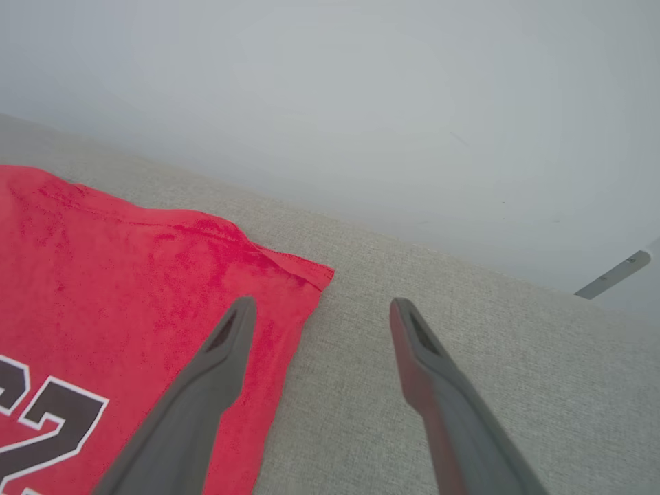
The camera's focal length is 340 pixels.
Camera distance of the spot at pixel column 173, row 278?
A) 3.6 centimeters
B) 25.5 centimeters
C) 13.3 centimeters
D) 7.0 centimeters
B)
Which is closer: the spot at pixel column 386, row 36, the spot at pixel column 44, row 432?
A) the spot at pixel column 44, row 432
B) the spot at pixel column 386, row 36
A)
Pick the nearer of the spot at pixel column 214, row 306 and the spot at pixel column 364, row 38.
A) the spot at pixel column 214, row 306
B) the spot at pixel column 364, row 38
A)
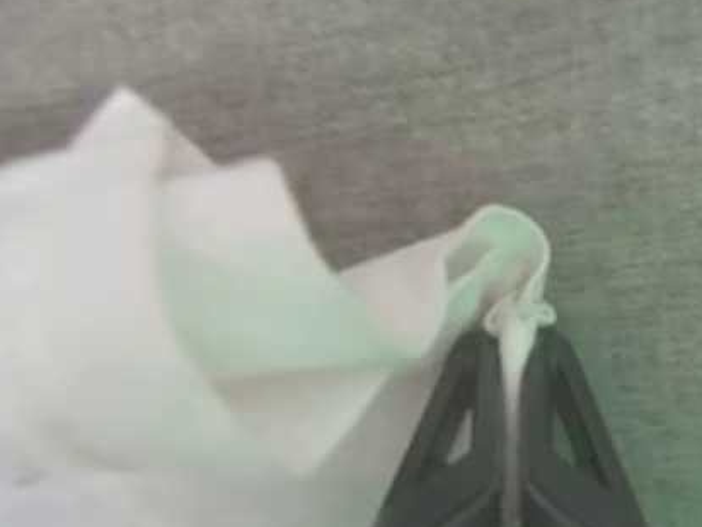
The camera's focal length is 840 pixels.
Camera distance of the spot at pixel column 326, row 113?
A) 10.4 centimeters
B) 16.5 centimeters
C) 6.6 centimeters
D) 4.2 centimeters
A)
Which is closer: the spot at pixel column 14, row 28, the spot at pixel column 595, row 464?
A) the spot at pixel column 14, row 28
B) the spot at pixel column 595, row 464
B)
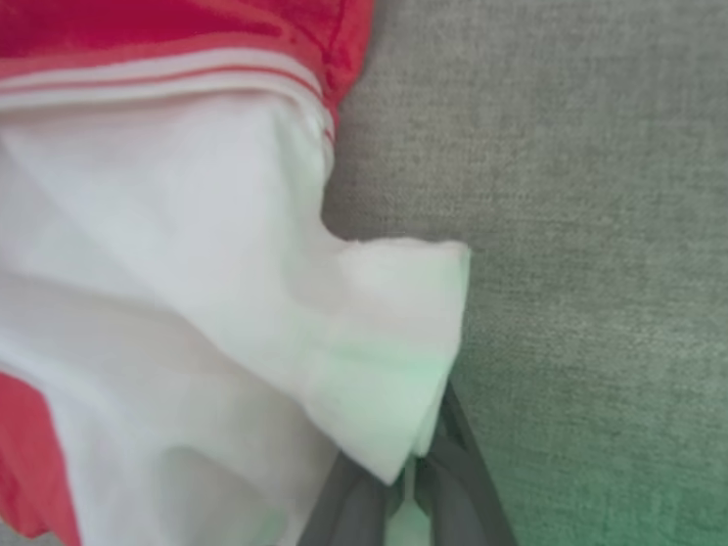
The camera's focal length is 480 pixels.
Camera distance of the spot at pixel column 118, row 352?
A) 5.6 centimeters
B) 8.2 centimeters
B)
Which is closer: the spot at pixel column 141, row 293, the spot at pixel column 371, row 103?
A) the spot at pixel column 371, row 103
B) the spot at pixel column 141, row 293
B)
